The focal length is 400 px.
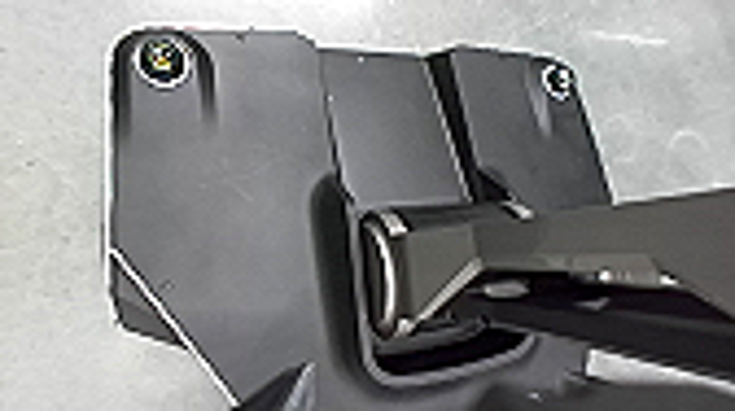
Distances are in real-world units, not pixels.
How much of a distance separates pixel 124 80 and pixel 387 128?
305mm

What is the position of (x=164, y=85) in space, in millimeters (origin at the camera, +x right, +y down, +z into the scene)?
(-210, -125, 411)

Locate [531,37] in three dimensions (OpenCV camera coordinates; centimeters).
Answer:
(41.7, -42.9, 100.8)

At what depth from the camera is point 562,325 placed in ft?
0.793

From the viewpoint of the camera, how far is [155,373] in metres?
0.644

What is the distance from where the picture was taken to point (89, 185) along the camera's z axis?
0.649m

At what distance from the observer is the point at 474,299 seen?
319 mm

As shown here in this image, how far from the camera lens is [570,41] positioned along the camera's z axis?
1051 millimetres

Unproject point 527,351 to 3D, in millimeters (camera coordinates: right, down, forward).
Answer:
(192, 176, 476)

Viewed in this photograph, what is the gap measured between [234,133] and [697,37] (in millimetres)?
1503

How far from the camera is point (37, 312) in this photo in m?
0.605

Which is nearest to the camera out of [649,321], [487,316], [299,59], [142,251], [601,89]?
[649,321]

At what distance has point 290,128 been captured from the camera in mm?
449

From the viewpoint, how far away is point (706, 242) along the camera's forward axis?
0.171 meters

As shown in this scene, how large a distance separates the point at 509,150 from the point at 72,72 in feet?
2.314

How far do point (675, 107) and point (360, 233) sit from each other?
1230mm

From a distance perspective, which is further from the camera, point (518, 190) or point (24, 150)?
point (24, 150)

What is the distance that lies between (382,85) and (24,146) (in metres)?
0.566

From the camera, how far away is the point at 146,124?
402mm

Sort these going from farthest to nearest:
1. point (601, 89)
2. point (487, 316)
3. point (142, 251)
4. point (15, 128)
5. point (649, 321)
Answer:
point (601, 89)
point (15, 128)
point (142, 251)
point (487, 316)
point (649, 321)

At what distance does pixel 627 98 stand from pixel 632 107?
0.089 ft

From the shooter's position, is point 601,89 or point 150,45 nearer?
point 150,45

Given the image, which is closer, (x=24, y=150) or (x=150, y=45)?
(x=150, y=45)
